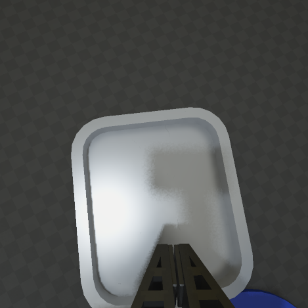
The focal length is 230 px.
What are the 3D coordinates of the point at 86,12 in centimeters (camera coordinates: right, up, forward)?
(-5.1, 10.7, 17.0)

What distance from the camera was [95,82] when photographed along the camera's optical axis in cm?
16.1

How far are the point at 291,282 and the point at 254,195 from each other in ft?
0.191

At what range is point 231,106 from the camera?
165 millimetres

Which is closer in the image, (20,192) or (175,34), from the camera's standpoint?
(20,192)

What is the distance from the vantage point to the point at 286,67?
0.174m

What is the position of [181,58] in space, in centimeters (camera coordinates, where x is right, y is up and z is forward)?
(2.1, 7.1, 16.9)

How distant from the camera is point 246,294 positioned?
5.50 inches

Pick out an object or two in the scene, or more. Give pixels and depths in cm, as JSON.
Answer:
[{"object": "tray", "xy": [156, 201], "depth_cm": 14.7}]

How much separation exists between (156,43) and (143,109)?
0.174ft

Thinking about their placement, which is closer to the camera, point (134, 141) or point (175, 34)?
point (134, 141)

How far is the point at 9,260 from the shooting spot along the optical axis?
0.448 feet

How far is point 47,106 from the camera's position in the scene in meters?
0.155

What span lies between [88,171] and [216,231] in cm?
9.2

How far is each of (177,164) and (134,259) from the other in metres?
0.065

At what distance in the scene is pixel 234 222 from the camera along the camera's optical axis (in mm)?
139

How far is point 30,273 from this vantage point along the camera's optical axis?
136 millimetres
